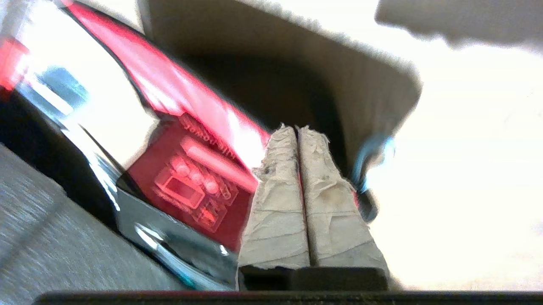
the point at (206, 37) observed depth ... 11.7 inches.
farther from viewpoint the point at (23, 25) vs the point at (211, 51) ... The point at (23, 25).
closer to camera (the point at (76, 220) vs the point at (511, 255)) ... The point at (511, 255).
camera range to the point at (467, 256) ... 14.6 inches.
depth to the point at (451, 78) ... 9.0 inches.
